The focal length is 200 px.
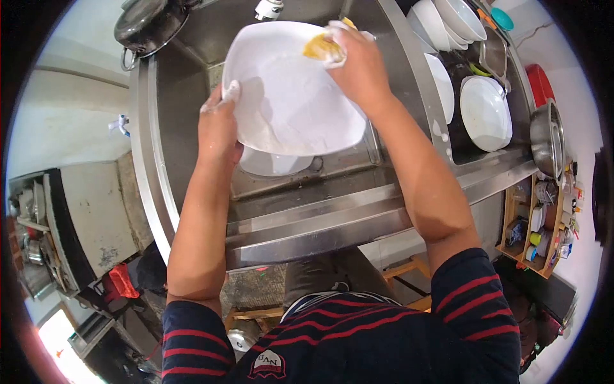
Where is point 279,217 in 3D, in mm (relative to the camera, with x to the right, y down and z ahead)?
(-48, 35, 319)

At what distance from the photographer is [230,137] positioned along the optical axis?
0.23 m

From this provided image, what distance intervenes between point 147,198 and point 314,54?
1.278ft

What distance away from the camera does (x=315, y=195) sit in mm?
557

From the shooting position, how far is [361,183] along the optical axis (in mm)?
576

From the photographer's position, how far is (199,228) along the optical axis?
0.23m

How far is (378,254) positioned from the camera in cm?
138.7

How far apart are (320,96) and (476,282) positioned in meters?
0.36

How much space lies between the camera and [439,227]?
240 mm

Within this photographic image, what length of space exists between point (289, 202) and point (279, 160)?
4.92 inches

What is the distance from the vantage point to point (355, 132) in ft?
1.00

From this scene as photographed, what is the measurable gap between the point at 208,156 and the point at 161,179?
17.5cm

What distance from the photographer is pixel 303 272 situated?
0.62 meters

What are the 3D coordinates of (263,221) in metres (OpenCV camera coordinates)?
(-0.074, 0.042, 0.320)

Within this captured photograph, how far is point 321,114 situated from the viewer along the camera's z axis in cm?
29.5

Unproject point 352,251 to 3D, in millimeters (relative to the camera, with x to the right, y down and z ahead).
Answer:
(171, 215, 737)
